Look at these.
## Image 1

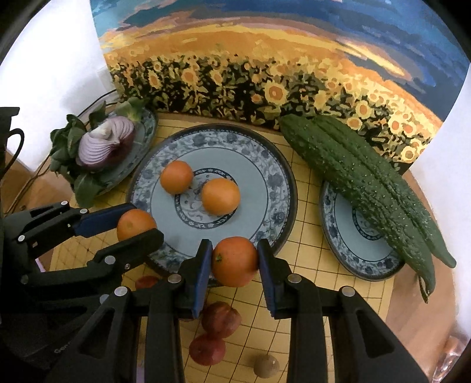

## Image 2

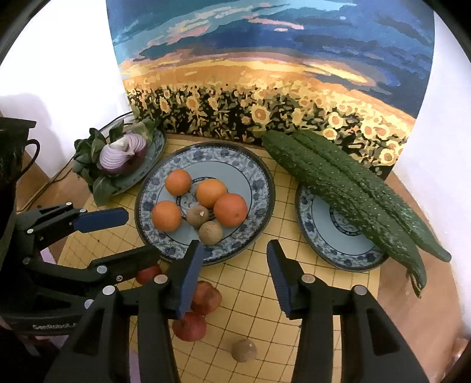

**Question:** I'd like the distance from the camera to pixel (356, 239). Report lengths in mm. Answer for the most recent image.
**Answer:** approximately 173 millimeters

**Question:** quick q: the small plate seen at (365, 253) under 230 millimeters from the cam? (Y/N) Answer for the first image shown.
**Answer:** Y

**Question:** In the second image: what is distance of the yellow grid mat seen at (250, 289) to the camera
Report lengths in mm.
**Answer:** approximately 165 millimeters

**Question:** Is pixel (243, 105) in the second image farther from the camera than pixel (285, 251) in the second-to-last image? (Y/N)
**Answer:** Y

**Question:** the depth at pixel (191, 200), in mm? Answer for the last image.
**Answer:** approximately 223 millimeters

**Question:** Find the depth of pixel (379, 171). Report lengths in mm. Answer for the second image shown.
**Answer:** approximately 212 millimeters

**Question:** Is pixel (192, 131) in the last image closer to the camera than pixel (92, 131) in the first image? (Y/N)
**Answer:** N

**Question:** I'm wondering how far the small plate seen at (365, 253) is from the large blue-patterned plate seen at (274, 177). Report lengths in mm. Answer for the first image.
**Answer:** approximately 131 millimeters

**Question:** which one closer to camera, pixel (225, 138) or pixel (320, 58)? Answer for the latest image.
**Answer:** pixel (320, 58)

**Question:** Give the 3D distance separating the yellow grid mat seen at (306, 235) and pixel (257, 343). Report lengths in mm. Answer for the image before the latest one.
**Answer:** approximately 117 millimeters

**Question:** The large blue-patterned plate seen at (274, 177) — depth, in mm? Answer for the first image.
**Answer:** approximately 182 millimeters

